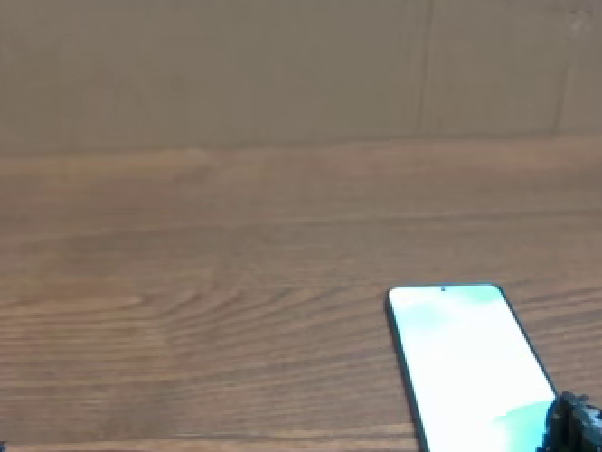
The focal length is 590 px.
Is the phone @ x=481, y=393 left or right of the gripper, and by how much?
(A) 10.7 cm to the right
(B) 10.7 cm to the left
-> A
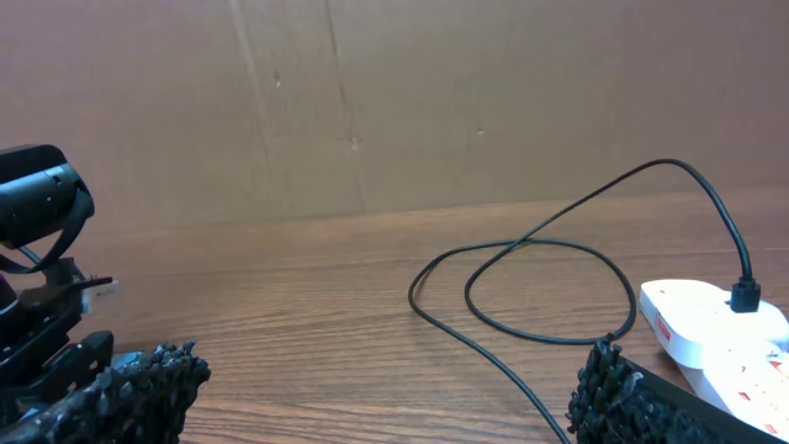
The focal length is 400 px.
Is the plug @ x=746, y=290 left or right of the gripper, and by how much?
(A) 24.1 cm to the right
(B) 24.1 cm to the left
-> A
